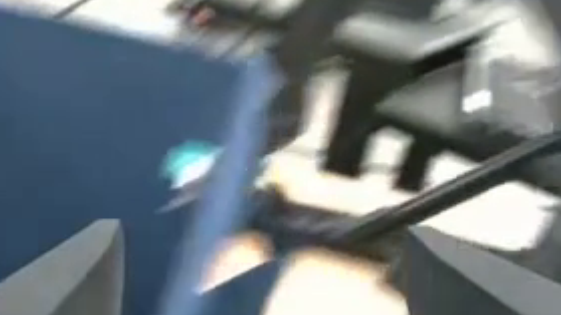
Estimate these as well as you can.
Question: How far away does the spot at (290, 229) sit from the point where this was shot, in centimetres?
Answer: 68.3 cm.

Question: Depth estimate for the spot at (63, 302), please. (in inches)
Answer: 2.9 in.

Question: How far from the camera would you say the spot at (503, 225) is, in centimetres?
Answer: 80.0 cm.

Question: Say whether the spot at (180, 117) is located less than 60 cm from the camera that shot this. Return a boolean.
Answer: True

